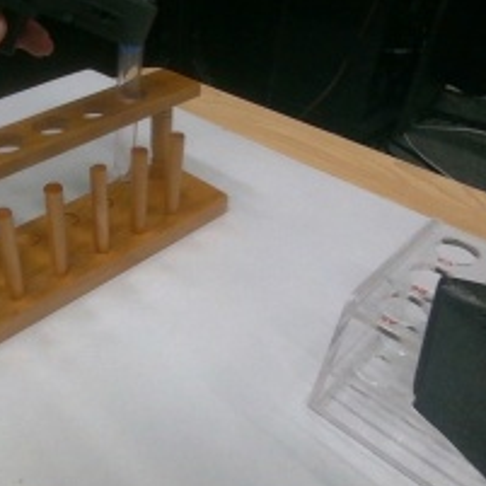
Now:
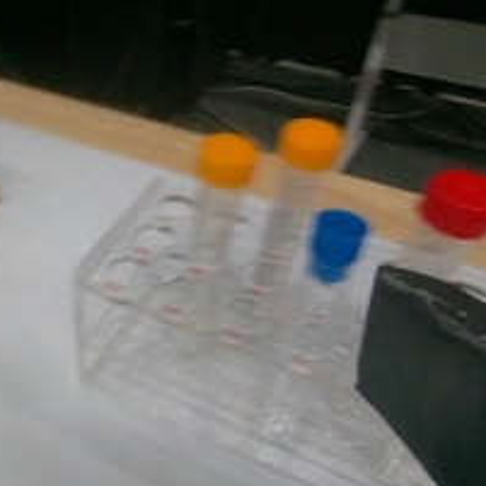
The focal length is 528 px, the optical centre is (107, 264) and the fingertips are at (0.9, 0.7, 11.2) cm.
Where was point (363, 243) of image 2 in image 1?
out of view
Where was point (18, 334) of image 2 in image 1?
[244, 343]
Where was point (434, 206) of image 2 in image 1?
out of view
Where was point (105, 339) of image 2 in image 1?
[349, 369]
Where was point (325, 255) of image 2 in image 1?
out of view
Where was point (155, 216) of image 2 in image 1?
[433, 256]
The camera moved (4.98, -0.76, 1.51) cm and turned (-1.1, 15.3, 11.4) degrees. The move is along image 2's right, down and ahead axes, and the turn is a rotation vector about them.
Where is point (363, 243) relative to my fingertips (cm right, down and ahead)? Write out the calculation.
Same point in image 1: out of view, so can't triangulate
Depth by eye ≈ 15.6 cm
Right of the camera = (x − centre x) × depth / focal length = (363 − 107) × 15.6 / 528 = 7.6 cm
Down from the camera = (y − centre y) × depth / focal length = (243 − 264) × 15.6 / 528 = -0.6 cm
From the fingertips = (right, down, depth) − fingertips = (7.6, -0.6, 15.6) − (0.9, 0.7, 11.2) = (6.7, -1.3, 4.4) cm
Is that point where the fingertips would close? no
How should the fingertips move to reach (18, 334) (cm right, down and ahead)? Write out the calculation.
Same point in image 1: (244, 343)
Lens distortion: small
Corrected for the turn = (244, 343) rotated by (1.1, -15.3, -11.4) degrees = (112, 316)
Shift in x = 112 − 18 = 94 px
Pixels from centre = 112 − 107 = 5 px
Depth = (focal length × move right − pixels from centre × move ahead) / shift = (528 × 4.98 − 5 × 1.51) / 94 = (2629.44 − 7.55) / 94 = 2621.89 / 94 = 27.9 cm
Right of the camera = (x − centre x) × depth / focal length = (18 − 107) × 27.9 / 528 = -4.7 cm
Down from the camera = (y − centre y) × depth / focal length = (334 − 264) × 27.9 / 528 = 3.7 cm
From the fingertips = (right, down, depth) − fingertips = (-4.7, 3.7, 27.9) − (0.9, 0.7, 11.2) = (-5.6, 3.0, 16.7) cm
Is that point where the fingertips would close? no
